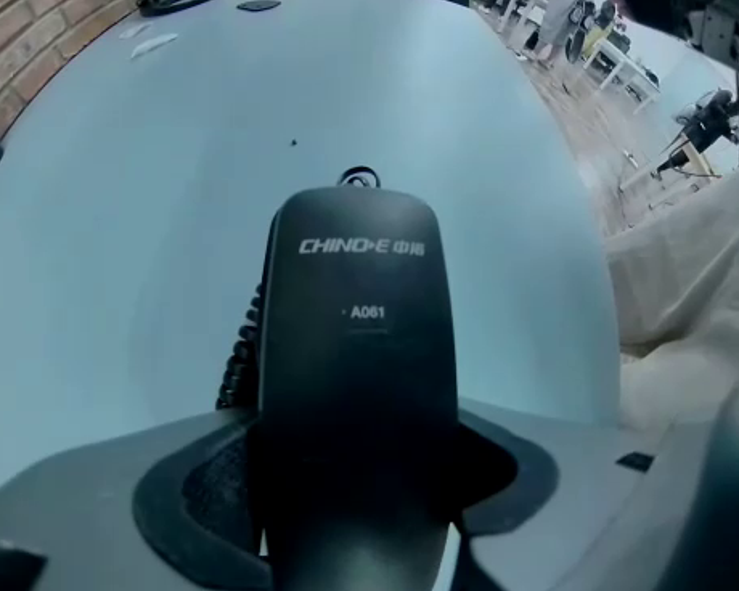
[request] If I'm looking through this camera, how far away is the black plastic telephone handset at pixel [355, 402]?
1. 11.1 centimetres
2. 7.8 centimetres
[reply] 2. 7.8 centimetres
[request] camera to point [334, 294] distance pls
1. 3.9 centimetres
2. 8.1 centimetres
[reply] 2. 8.1 centimetres
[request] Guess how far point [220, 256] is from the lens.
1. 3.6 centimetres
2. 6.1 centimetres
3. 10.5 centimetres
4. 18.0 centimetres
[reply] 3. 10.5 centimetres
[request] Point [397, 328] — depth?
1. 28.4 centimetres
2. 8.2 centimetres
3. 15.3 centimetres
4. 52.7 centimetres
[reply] 2. 8.2 centimetres
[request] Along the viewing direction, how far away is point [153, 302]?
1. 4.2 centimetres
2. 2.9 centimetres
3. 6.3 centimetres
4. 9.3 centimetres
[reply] 4. 9.3 centimetres
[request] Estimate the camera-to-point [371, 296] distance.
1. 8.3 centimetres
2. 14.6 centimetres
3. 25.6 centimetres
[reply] 1. 8.3 centimetres
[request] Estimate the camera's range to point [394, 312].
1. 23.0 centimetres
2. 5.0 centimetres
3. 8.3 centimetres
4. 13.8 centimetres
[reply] 3. 8.3 centimetres
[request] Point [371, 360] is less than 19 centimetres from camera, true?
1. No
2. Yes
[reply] 2. Yes
